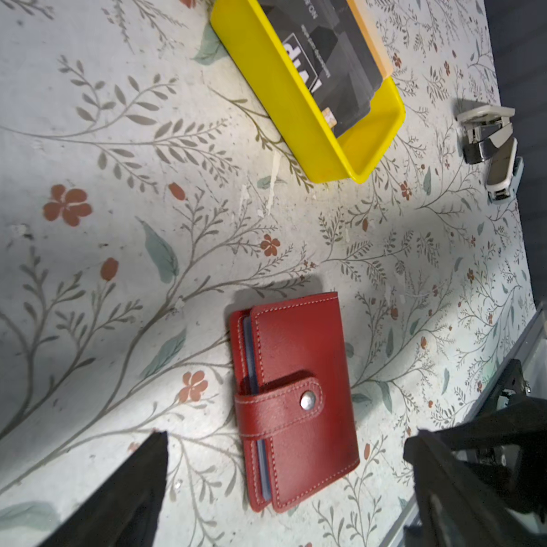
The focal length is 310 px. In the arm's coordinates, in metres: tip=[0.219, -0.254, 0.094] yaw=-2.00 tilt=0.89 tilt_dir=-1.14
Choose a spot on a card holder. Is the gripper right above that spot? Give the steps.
Card holder: at (295, 398)
Going straight down, the gripper lands at: (190, 401)
Gap right in the picture ≈ 0.048 m
Gap up in the picture ≈ -0.001 m
Picture right, in the arm's axes = (cos(yaw), sin(yaw)) = (cos(-2.00), sin(-2.00)) = (-0.416, -0.909)
Picture up, in the arm's axes = (-sin(yaw), cos(yaw)) = (0.909, -0.416)
Move = gap right × picture right + gap up × picture up = 0.048 × (-0.416, -0.909) + (-0.001) × (0.909, -0.416) = (-0.021, -0.043) m
New position = tip + move = (0.219, -0.254) + (-0.021, -0.043) = (0.198, -0.297) m
Distance to move = √((-0.021)² + (-0.043)²) = 0.048 m
Lined up (within 0.02 m)? 0.048 ≥ 0.02, so no
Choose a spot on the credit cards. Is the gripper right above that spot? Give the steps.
Credit cards: at (330, 52)
Going straight down, the gripper lands at: (190, 401)
Gap right in the picture ≈ 0.053 m
Gap up in the picture ≈ 0.180 m
Picture right, in the arm's axes = (cos(yaw), sin(yaw)) = (cos(-2.00), sin(-2.00)) = (-0.416, -0.909)
Picture up, in the arm's axes = (-sin(yaw), cos(yaw)) = (0.909, -0.416)
Move = gap right × picture right + gap up × picture up = 0.053 × (-0.416, -0.909) + 0.180 × (0.909, -0.416) = (0.142, -0.123) m
New position = tip + move = (0.219, -0.254) + (0.142, -0.123) = (0.361, -0.377) m
Distance to move = √(0.142² + (-0.123)²) = 0.188 m
Lined up (within 0.02 m)? 0.188 ≥ 0.02, so no
